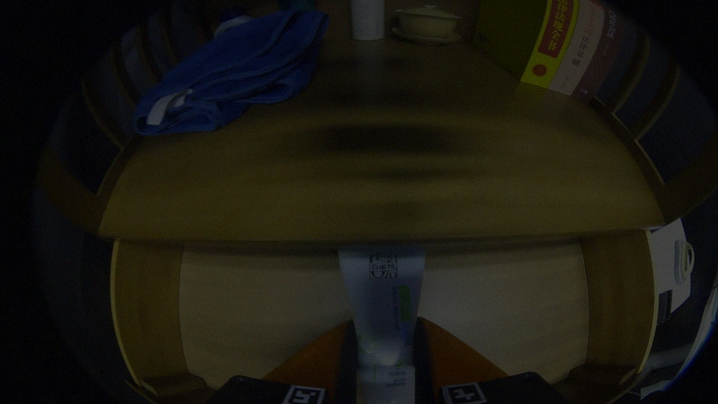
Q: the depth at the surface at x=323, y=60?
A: Looking through the camera, the surface at x=323, y=60 is about 235 mm away.
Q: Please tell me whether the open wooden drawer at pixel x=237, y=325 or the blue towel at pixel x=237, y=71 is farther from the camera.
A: For the open wooden drawer at pixel x=237, y=325 versus the blue towel at pixel x=237, y=71, the deeper object is the open wooden drawer.
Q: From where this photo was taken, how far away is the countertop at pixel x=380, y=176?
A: The depth of the countertop at pixel x=380, y=176 is 135 mm.
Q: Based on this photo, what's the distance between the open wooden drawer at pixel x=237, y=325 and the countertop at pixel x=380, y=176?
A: From the open wooden drawer at pixel x=237, y=325 to the countertop at pixel x=380, y=176 it is 221 mm.
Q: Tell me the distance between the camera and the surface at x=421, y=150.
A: The depth of the surface at x=421, y=150 is 142 mm.
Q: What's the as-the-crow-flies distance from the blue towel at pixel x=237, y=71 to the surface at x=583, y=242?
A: The blue towel at pixel x=237, y=71 and the surface at x=583, y=242 sit about 421 mm from each other.
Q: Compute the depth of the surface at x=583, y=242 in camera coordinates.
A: The depth of the surface at x=583, y=242 is 210 mm.
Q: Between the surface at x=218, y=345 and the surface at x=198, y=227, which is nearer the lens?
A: In this photo, of the surface at x=198, y=227 and the surface at x=218, y=345, the one closer to the camera is the surface at x=198, y=227.
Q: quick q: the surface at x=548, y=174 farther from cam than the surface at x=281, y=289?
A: No
